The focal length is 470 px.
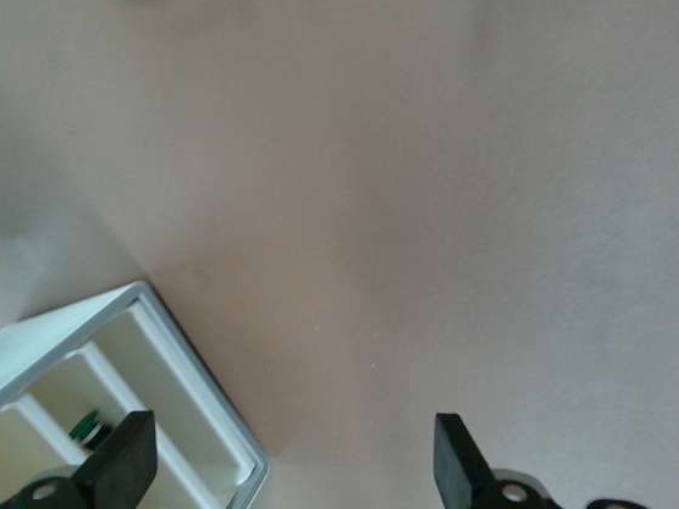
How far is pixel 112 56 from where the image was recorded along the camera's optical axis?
0.37m

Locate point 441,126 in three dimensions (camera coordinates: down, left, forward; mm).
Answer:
(-78, -62, 290)

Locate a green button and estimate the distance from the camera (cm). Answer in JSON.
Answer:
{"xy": [86, 427], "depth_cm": 49.5}

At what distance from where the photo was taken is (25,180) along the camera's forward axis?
1.632 feet

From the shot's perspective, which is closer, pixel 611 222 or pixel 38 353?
pixel 611 222

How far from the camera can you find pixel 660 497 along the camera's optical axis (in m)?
0.36

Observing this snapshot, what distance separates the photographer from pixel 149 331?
492 millimetres

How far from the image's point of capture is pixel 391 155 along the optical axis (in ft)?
1.03

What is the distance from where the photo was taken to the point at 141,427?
13.7 centimetres

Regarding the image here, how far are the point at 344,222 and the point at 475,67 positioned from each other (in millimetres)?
139

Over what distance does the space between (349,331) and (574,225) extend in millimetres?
197

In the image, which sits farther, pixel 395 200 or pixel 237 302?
pixel 237 302

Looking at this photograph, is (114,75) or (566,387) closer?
(566,387)

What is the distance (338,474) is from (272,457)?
0.09 meters

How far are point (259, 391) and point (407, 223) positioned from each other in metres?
0.28

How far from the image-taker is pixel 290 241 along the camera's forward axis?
0.39 metres

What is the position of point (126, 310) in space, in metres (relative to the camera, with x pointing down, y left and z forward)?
(0.057, 0.218, 0.475)

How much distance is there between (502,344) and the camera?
0.35 metres
